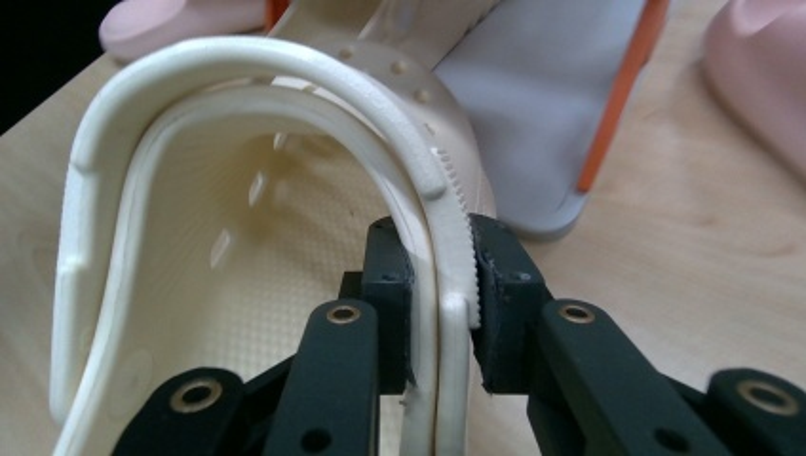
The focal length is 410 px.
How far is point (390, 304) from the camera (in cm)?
7.6
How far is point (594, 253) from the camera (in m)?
0.213
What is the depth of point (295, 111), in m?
0.092
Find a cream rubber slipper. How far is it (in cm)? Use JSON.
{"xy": [242, 135], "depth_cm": 11.9}
